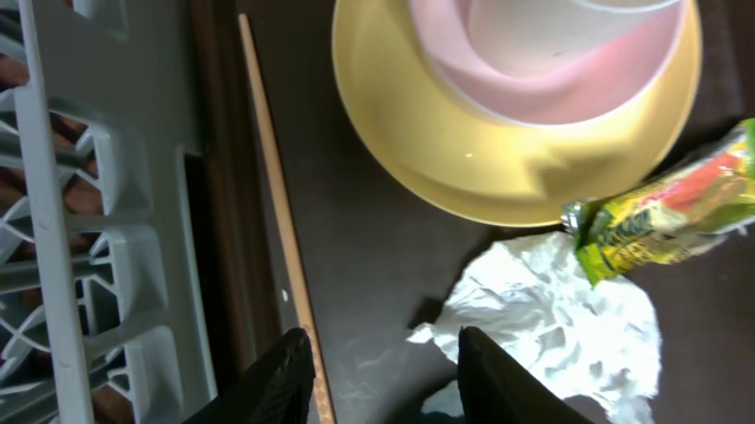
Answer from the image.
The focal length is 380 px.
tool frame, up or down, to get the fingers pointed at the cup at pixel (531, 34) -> up
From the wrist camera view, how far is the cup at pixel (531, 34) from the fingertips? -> 129 millimetres
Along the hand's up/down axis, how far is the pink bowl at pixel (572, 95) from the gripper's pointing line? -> 43 millimetres up
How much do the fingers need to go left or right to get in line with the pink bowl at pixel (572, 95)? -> 92 millimetres to the right
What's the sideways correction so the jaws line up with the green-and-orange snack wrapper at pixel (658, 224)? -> 145 millimetres to the right
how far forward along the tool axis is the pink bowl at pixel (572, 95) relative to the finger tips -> 116 millimetres
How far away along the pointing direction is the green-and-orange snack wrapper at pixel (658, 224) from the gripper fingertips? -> 104 millimetres
